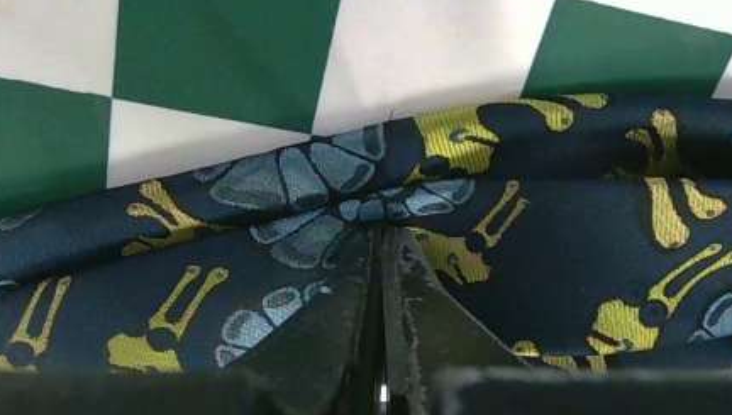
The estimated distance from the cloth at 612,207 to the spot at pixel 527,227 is 0.6 in.
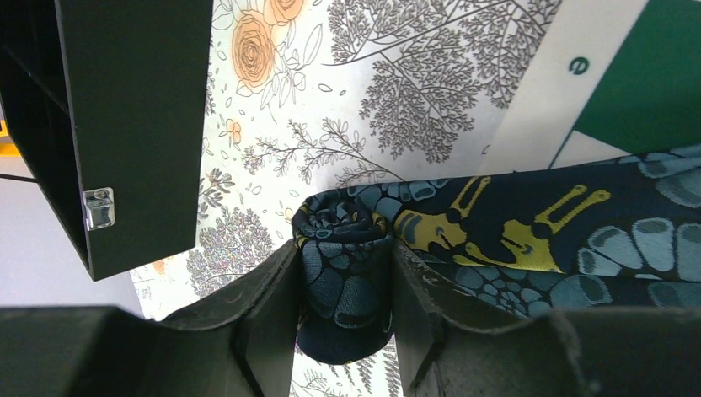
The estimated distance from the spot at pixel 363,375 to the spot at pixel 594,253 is 5.6 in.
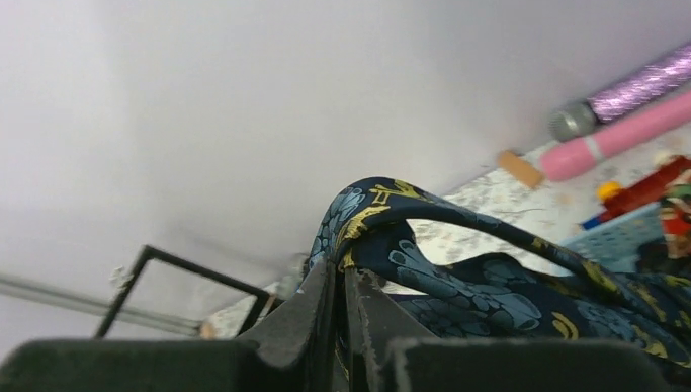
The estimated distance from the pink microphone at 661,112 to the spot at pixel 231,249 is 27.7 in.
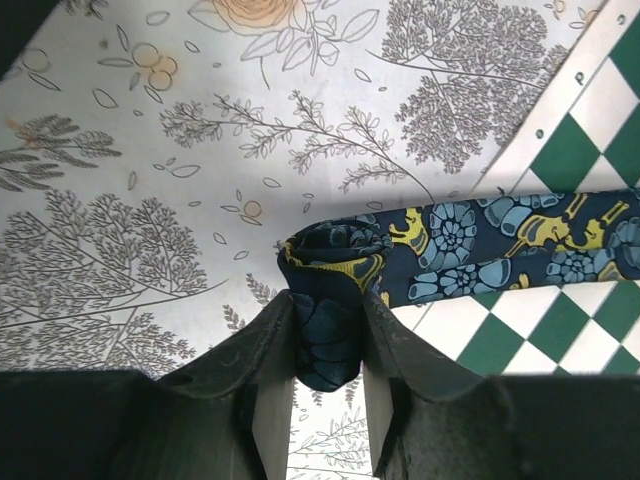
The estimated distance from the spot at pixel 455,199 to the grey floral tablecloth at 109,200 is 6.3 in.
